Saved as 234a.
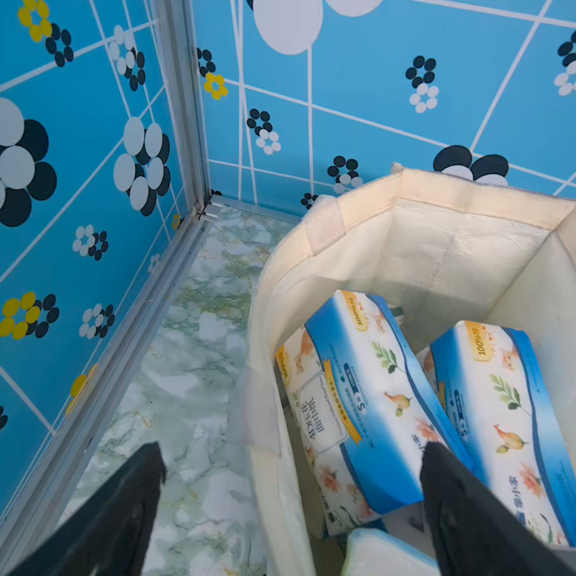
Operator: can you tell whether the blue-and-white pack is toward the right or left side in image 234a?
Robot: Right.
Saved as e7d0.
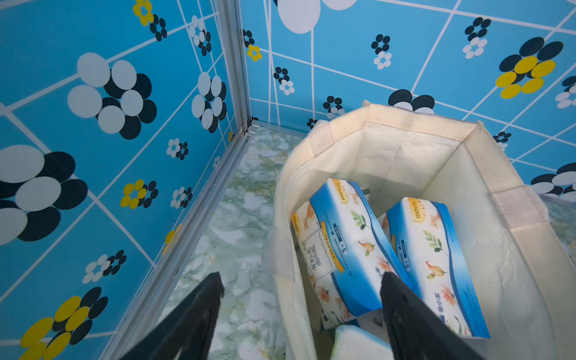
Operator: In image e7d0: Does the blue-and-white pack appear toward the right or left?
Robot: Right.
